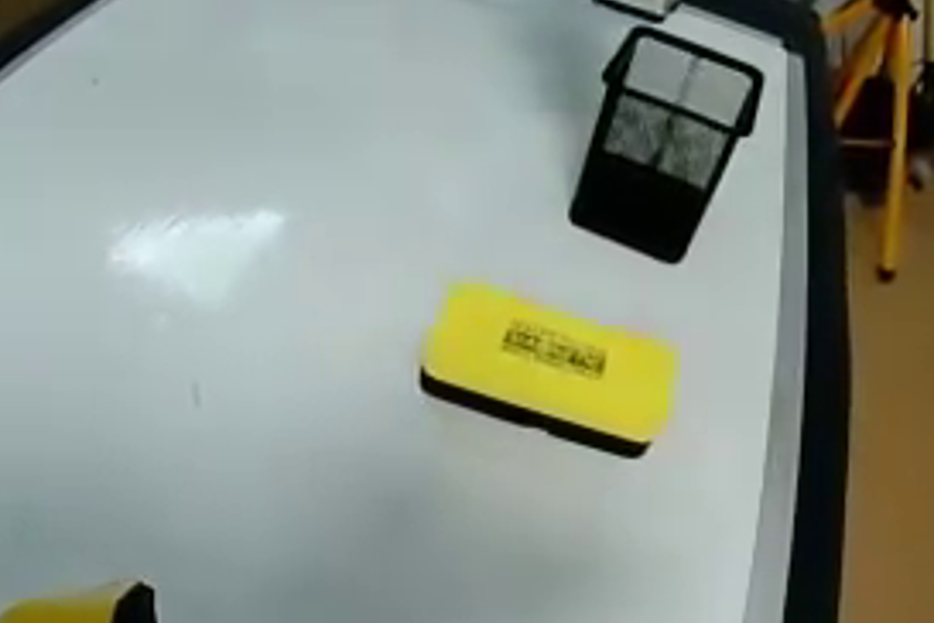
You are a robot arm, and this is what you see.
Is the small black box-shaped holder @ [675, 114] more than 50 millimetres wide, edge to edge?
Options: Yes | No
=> Yes
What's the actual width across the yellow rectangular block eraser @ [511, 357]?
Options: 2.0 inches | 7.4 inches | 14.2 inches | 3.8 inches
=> 2.0 inches
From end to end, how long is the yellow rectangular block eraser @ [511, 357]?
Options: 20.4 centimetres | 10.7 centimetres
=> 10.7 centimetres
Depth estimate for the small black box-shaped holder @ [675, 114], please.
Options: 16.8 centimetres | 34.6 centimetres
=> 34.6 centimetres
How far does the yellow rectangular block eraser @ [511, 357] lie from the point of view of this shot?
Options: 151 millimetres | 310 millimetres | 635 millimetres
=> 310 millimetres
